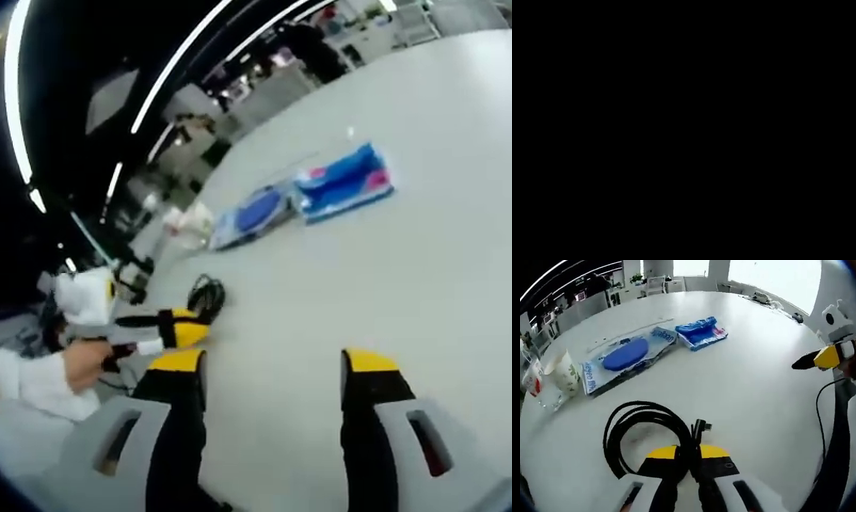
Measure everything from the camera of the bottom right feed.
For the white desk at pixel (756, 386) versus the point at (616, 344), closer to the camera is the white desk at pixel (756, 386).
From where the picture was taken, the blue packets at pixel (701, 332) is about 28.6 centimetres away.
The point at (633, 319) sits 38.8 centimetres from the camera.
In this image, the depth of the point at (776, 311) is roughly 77.1 centimetres.
Of the point at (587, 397) and the point at (607, 369), the one farther from the camera is the point at (607, 369).
The point at (599, 315) lies at roughly 51.9 centimetres from the camera.
The point at (615, 304) sits 201.6 centimetres from the camera.
The real-world distance between the point at (615, 304) and the blue packets at pixel (701, 332) is approximately 294.4 centimetres.
